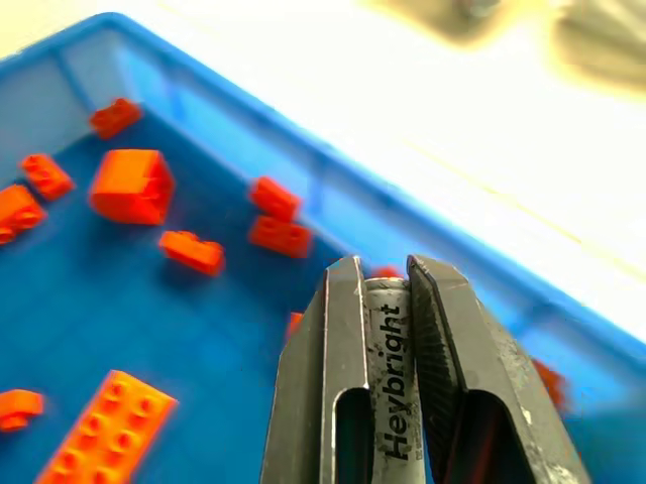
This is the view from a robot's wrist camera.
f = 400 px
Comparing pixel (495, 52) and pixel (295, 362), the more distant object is pixel (495, 52).
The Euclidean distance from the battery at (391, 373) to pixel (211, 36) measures 14.1in.
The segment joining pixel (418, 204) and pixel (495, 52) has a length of 10.3in.
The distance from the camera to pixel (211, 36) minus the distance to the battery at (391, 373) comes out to 10.6in.
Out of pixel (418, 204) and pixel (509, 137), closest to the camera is pixel (418, 204).
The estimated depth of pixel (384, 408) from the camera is 3.2in.
